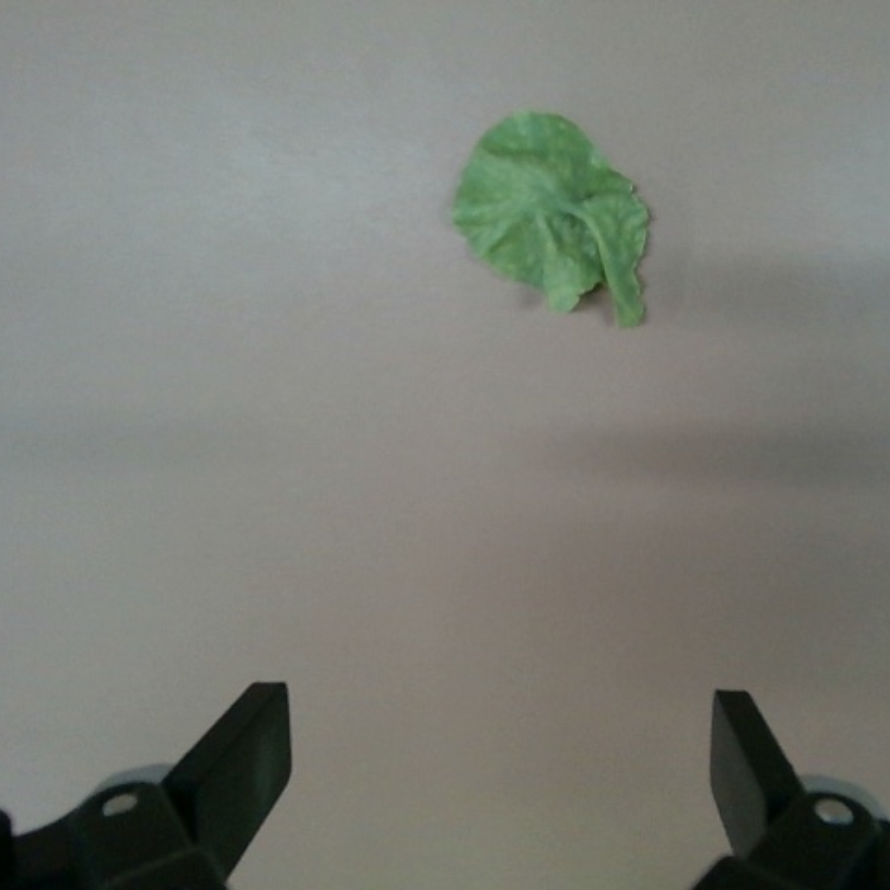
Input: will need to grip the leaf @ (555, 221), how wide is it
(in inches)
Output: That'd be about 4.5 in.
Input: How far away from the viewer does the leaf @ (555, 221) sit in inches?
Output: Close to 16.4 in.
